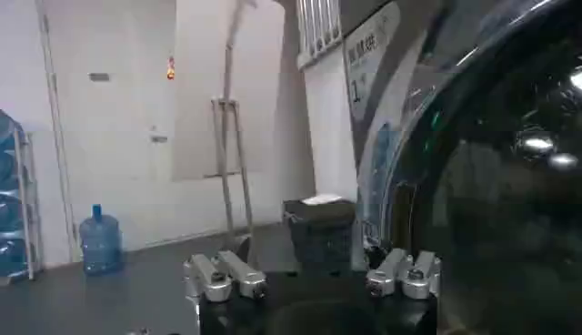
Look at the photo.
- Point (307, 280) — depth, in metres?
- I'd say 0.142 metres.
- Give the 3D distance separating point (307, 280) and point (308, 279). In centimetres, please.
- Looks like 0.2 centimetres.
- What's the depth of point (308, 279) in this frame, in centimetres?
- 14.3 centimetres from the camera.
